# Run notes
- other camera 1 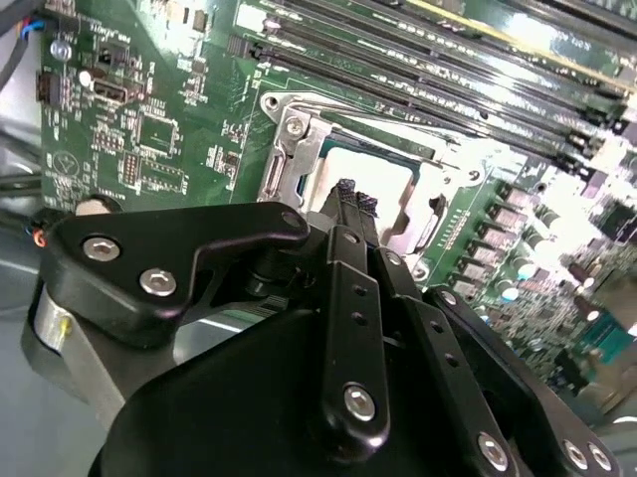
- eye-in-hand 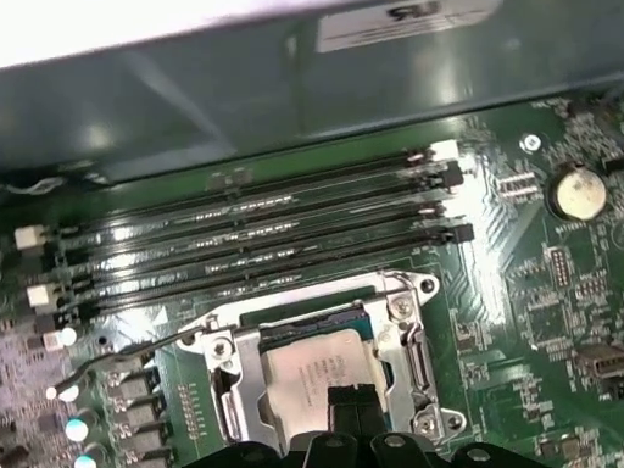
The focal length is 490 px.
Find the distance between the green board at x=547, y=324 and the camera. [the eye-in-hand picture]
192 mm
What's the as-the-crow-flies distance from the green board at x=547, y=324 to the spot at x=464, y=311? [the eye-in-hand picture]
35 mm
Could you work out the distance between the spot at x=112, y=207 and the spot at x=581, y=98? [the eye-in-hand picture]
188 mm
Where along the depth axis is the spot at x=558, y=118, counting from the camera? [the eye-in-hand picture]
188 mm
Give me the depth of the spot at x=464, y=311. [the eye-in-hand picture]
190 mm
